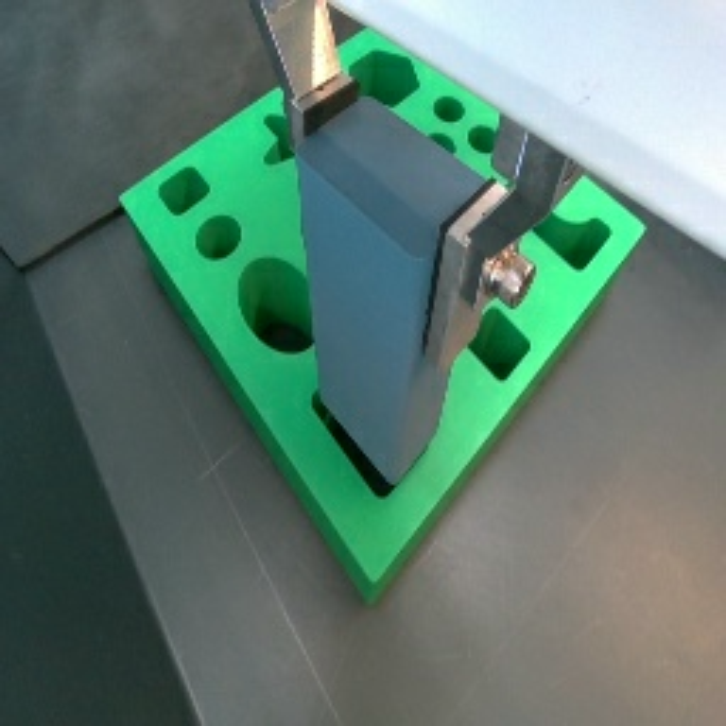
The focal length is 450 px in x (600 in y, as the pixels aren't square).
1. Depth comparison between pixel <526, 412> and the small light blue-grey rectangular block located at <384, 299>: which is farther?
Pixel <526, 412>.
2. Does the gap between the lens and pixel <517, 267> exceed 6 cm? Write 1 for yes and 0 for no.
1
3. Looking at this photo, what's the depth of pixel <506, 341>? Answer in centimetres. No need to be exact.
25 cm.
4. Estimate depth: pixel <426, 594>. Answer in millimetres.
231 mm.
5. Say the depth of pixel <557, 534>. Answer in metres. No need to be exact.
0.24 m.
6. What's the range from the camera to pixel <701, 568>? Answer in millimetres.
237 mm.
